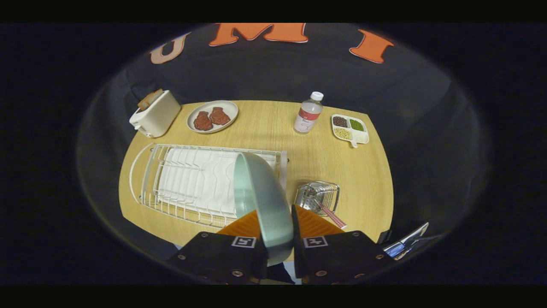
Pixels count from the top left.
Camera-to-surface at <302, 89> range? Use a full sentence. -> Along the camera's viewing axis, the surface at <302, 89> is 494 mm out.
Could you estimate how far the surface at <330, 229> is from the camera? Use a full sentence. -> The camera depth at the surface at <330, 229> is 89 mm.
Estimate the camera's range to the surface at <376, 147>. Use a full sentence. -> The surface at <376, 147> lies at roughly 450 mm from the camera.
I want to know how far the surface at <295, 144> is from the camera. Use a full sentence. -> The picture puts the surface at <295, 144> at a depth of 433 mm.
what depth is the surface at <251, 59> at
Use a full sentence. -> The range from the camera to the surface at <251, 59> is 380 mm.
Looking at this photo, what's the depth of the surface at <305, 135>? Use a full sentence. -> From where the picture was taken, the surface at <305, 135> is about 448 mm away.
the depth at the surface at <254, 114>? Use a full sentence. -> Along the camera's viewing axis, the surface at <254, 114> is 467 mm out.
